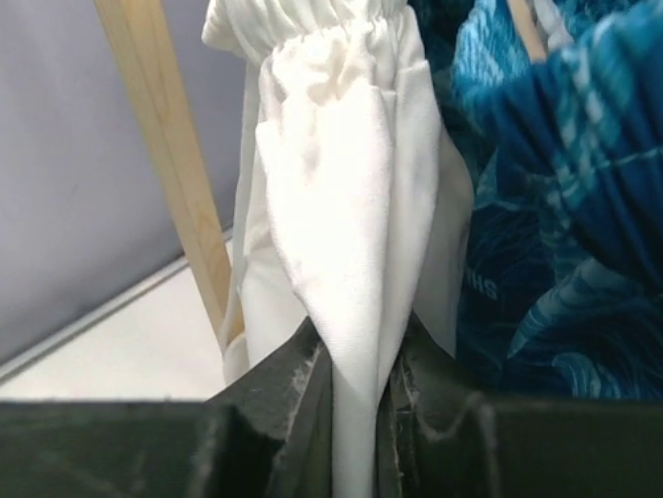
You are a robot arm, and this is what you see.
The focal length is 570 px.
does the point at x=385, y=289 sit closer to the lens than the point at x=344, y=40 does

Yes.

Any idea how far the point at x=428, y=409 is from the point at x=385, y=289? Reply in plain English.

It's about 3.4 centimetres.

Distance of the point at x=361, y=195 from the lens? Reply in plain English.

Maybe 11.4 centimetres.

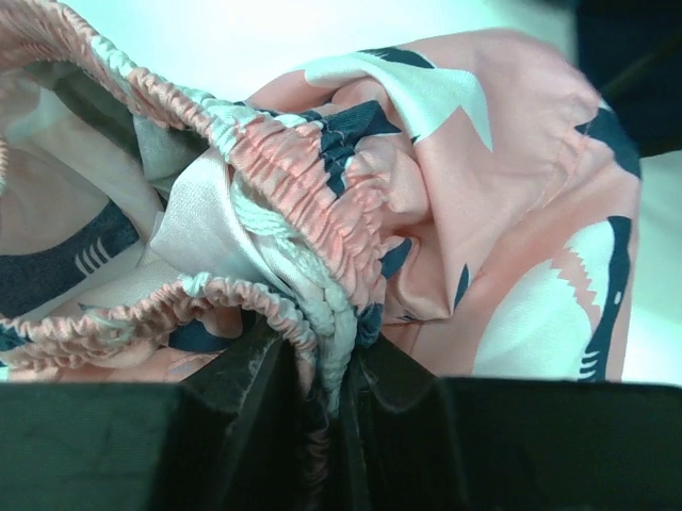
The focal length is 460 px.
does the point at x=581, y=64 sit closer to the lens than the point at x=344, y=161 does

No.

Any idea how far the point at x=681, y=257 is from the point at x=653, y=352? Reply in plain English.

It's about 5.4 centimetres.

Distance of the point at x=48, y=376 from the lens? Reply in plain English.

Maybe 10.1 centimetres.

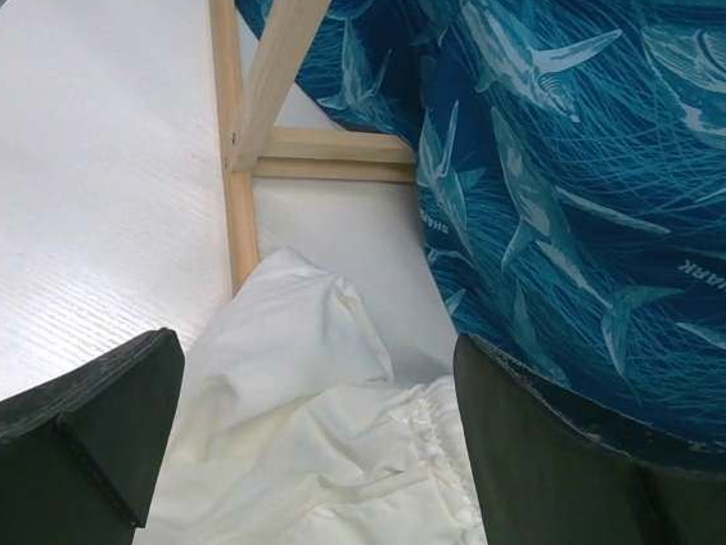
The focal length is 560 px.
does the point at x=725, y=86 sit closer to the lens than the point at x=524, y=352 does

Yes.

Any idea how far the point at x=270, y=248 is from the point at x=207, y=436? Reply in plain English.

It's about 12.9 centimetres.

Distance of the point at x=563, y=224 from the lens? Reply in plain English.

Maybe 24.8 centimetres.

